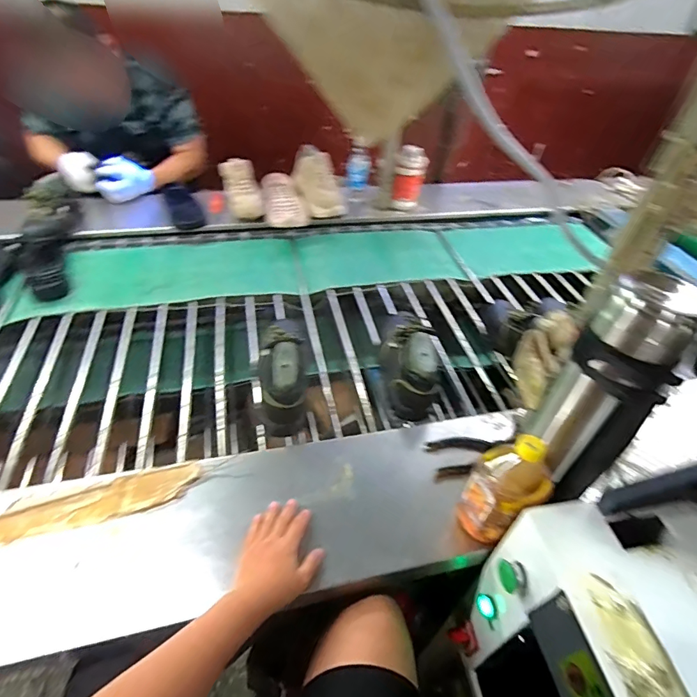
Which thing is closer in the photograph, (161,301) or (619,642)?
(619,642)

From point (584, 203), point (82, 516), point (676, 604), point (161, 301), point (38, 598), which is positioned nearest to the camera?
point (676, 604)

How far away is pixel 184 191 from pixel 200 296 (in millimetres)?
634

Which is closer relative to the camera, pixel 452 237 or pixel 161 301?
pixel 161 301

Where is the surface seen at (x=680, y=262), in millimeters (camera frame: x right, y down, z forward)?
(1108, -286, 1432)

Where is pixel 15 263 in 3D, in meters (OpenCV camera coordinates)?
(-0.970, -0.248, 1.260)

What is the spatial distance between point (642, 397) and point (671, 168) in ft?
0.846

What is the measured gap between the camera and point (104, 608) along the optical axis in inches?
22.87

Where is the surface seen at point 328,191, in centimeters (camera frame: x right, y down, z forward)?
(-7.0, -53.6, 147.6)

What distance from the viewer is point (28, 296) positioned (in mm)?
1148

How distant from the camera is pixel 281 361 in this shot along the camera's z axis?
78.8 centimetres

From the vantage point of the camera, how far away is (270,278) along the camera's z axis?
126.9 cm

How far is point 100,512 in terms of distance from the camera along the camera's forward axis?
0.666 m

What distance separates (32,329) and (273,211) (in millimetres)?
796

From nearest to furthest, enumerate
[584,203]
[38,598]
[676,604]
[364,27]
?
1. [364,27]
2. [676,604]
3. [38,598]
4. [584,203]

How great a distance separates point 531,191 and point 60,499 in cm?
196.0

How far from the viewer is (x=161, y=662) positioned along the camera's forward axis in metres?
0.444

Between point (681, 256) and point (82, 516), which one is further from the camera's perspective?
point (681, 256)

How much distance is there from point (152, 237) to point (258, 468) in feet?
3.301

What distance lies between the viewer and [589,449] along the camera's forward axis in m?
0.563

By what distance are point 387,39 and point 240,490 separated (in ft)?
2.077

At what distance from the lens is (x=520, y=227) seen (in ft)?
5.374

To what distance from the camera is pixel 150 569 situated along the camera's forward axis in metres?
0.619
